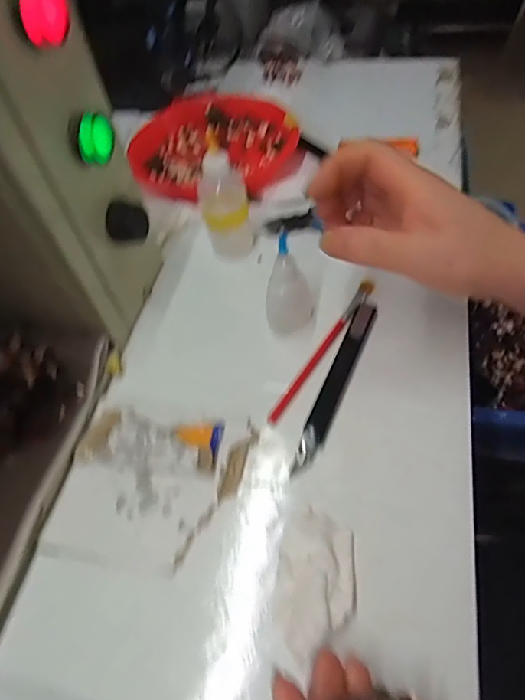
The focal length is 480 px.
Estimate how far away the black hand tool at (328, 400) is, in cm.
34.0
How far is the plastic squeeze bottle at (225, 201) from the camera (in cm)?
39.7
